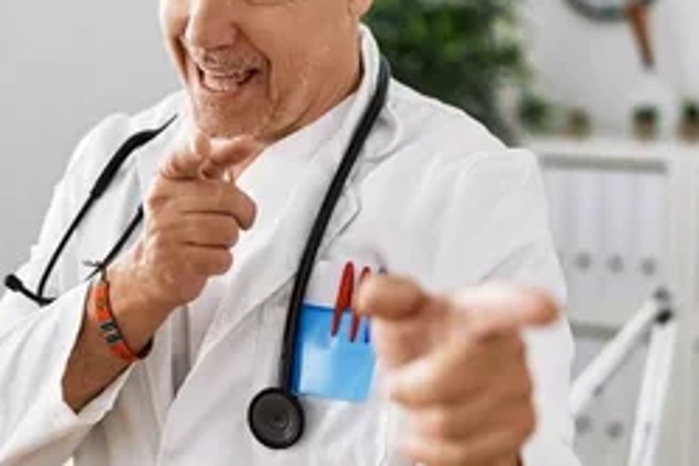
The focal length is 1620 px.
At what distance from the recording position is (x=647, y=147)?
4240 mm

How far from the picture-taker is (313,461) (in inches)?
49.8

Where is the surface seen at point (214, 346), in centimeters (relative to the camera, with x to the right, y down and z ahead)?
(-11, 9, 131)

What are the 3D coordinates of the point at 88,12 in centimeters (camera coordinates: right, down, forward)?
(-60, -51, 371)

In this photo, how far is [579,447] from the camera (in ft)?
14.3

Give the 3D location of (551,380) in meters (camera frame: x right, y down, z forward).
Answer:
(0.14, 0.10, 1.17)

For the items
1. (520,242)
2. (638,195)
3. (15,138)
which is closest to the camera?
(520,242)

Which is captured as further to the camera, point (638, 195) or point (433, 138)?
point (638, 195)

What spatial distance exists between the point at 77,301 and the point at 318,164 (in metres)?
0.23

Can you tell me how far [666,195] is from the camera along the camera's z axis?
13.8 ft

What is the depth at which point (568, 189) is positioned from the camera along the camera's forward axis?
435cm

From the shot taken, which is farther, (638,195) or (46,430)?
(638,195)

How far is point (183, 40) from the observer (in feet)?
4.29

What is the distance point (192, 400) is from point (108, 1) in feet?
8.45

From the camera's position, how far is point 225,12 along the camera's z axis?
50.2 inches

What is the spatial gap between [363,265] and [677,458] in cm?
310

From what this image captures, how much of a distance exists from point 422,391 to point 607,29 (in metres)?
4.00

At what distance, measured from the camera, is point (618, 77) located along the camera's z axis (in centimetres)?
477

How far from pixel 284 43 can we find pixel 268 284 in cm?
19

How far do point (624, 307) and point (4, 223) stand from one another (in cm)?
165

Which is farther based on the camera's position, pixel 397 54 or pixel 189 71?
pixel 397 54

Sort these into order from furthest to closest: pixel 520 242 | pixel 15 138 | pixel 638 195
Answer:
1. pixel 638 195
2. pixel 15 138
3. pixel 520 242

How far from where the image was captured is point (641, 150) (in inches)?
167
